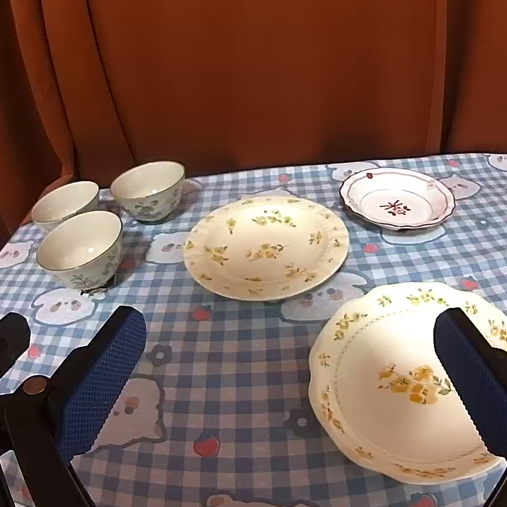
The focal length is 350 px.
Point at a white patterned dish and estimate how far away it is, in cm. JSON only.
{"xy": [261, 248], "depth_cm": 46.4}
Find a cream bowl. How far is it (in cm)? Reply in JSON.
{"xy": [84, 251], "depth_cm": 42.7}
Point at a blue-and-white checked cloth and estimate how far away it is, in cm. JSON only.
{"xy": [217, 454], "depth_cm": 23.9}
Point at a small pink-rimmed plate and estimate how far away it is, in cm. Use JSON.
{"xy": [388, 197], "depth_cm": 55.6}
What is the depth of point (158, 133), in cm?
60.7
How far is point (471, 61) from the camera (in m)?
0.574
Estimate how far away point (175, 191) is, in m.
0.506
